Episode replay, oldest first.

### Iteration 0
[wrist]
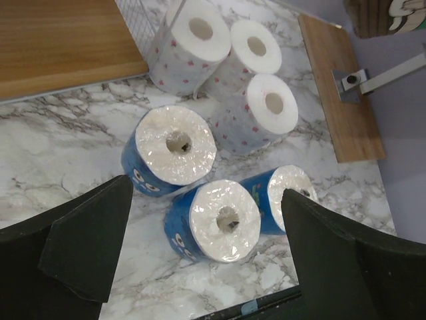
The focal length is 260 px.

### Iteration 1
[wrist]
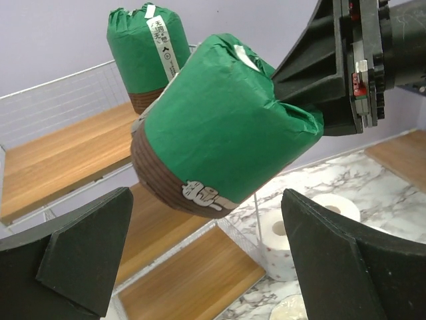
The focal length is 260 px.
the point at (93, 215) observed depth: 4.1 inches
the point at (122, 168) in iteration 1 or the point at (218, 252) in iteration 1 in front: the point at (122, 168) in iteration 1
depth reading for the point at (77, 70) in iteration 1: 22.4 inches
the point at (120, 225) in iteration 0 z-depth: 5.3 inches
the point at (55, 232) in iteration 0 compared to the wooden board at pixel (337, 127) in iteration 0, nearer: the point at (55, 232) in iteration 0
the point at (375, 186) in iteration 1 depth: 28.6 inches
